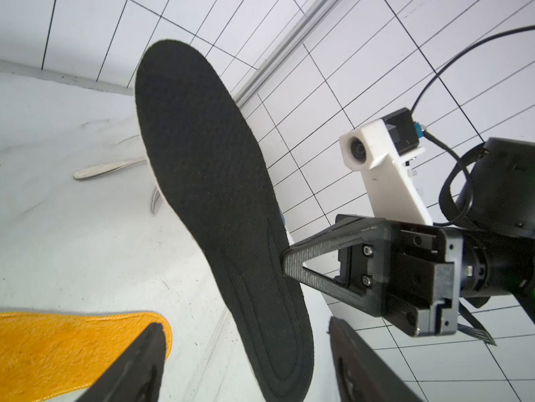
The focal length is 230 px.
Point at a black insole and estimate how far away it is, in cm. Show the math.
Position in the image: (221, 209)
Endpoints: (149, 47), (311, 371)
Span in the image = √((311 - 149)² + (371 - 47)²) = 362 px
Physical span ≈ 18.8 cm
Distance from the camera = focal length × physical span / span in the image = 230 × 18.8 / 362 = 11.9 cm
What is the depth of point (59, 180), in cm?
28.0
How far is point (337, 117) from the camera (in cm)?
55.4
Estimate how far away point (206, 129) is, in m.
0.112
